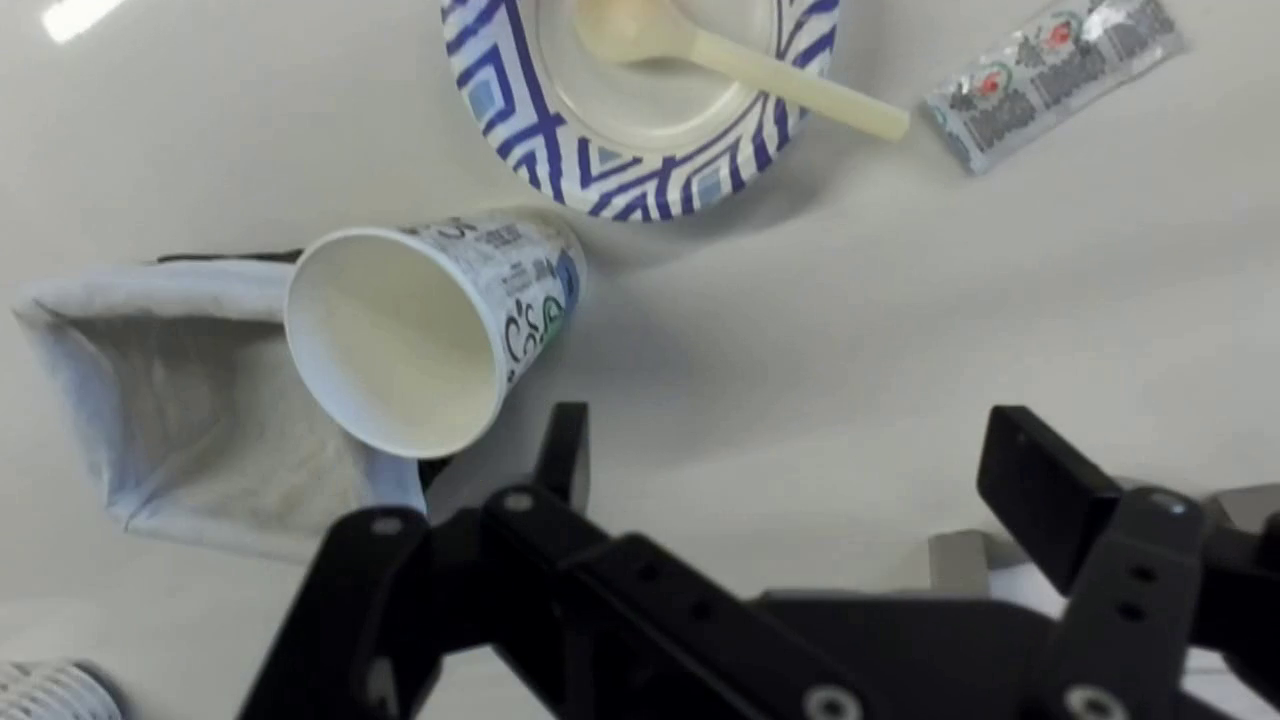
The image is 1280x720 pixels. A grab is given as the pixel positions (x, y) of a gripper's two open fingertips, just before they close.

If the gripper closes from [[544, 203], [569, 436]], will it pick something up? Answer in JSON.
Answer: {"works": false, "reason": "slips"}

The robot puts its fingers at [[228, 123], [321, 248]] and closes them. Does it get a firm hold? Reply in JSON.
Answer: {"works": false, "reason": "finger_hits_object"}

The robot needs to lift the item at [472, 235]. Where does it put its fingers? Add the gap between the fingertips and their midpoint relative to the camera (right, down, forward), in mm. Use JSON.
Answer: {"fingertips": [[467, 204], [505, 430]], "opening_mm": 90, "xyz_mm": [-59, -14, 275]}

